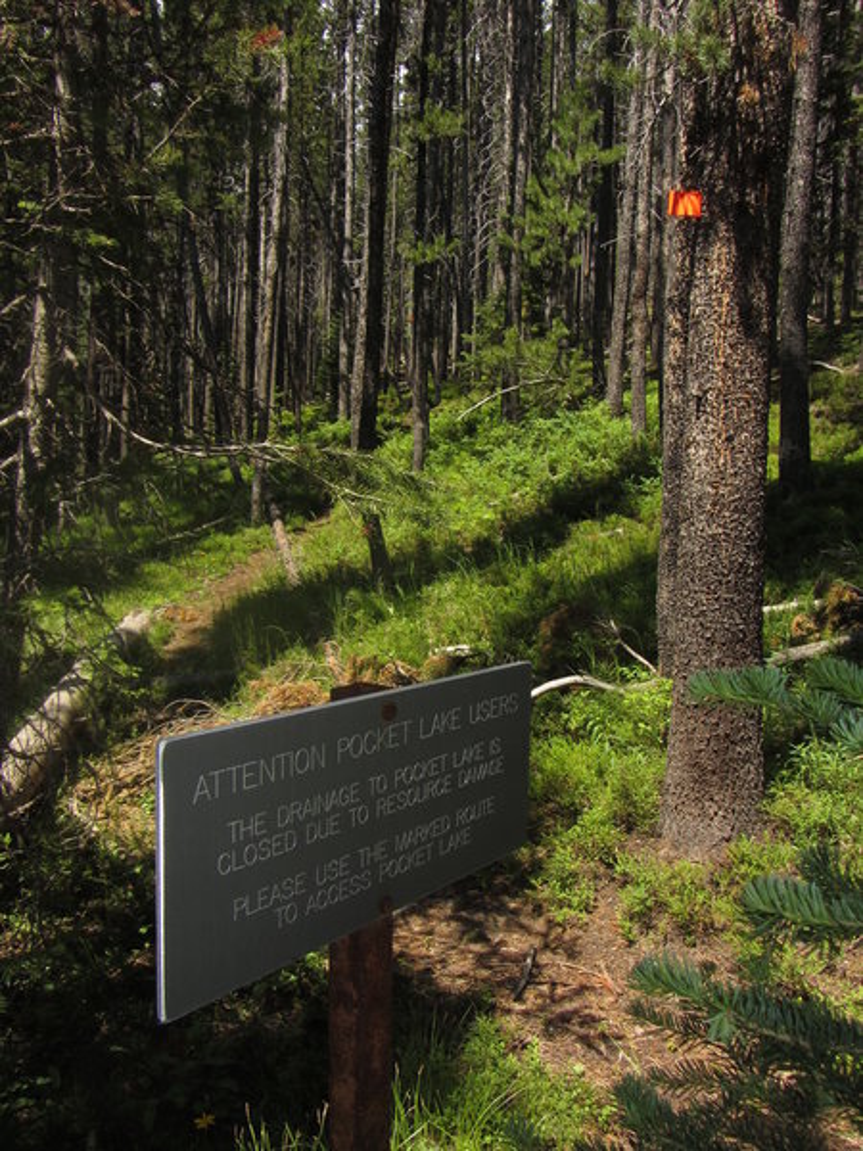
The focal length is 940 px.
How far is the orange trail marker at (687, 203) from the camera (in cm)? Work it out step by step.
Opposite edges: (667, 205), (703, 205)
Physical size across the line of sight ~ 19.7 cm
Size in the image = 703 - 667 = 36 px
Depth = focal length * physical size / size in the image = 940 * 19.7 / 36 = 514.4 cm
